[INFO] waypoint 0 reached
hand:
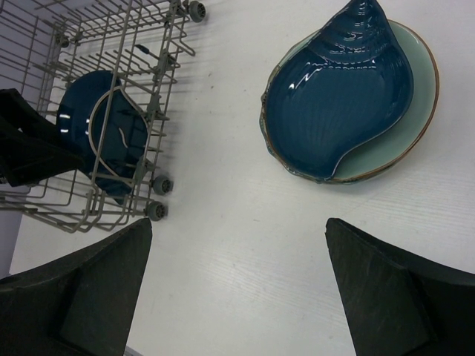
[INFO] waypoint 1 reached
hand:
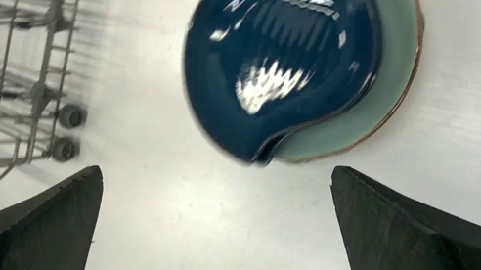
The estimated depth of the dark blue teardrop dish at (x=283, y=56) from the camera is 30.5 cm.
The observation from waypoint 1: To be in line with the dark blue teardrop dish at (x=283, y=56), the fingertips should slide 5.4 cm to the right.
